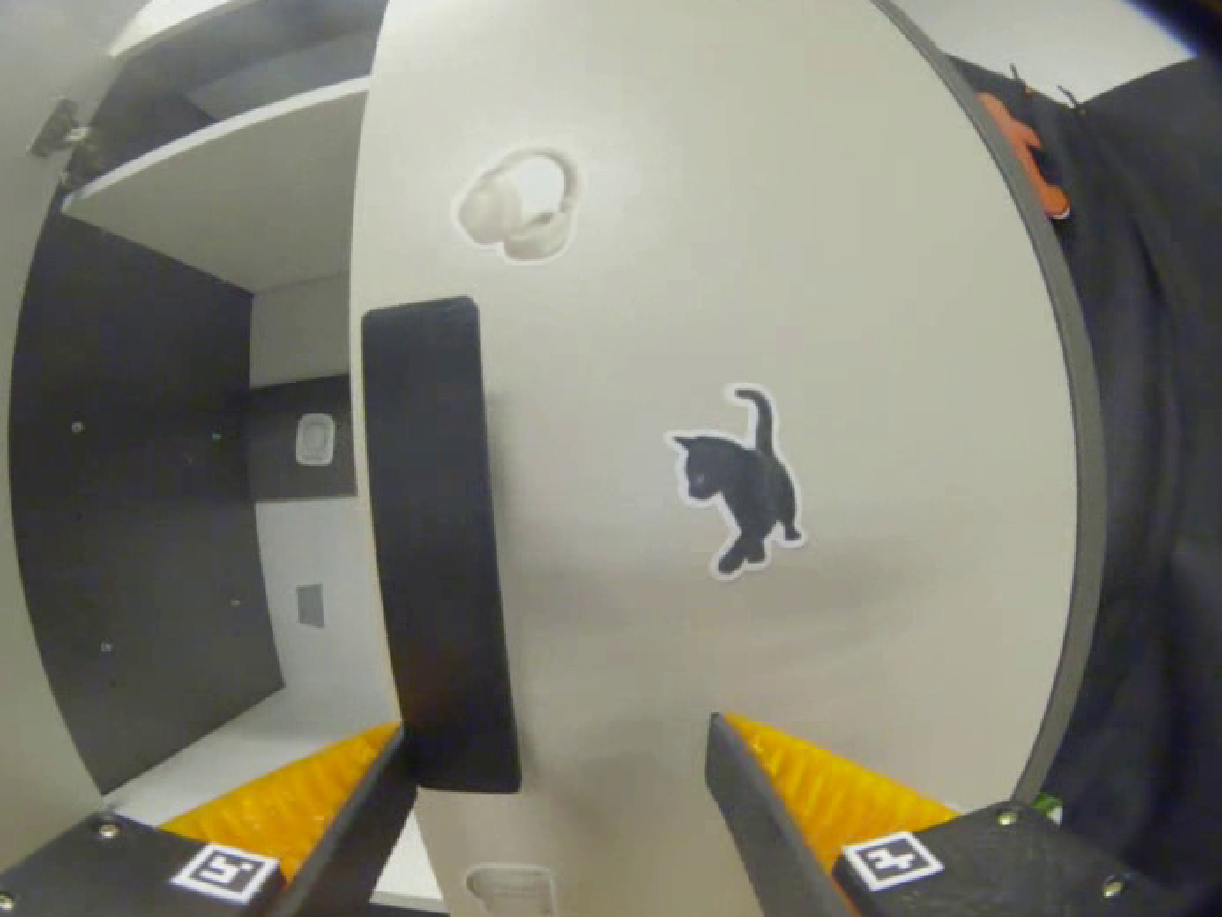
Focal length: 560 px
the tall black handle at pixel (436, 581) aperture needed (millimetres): 29
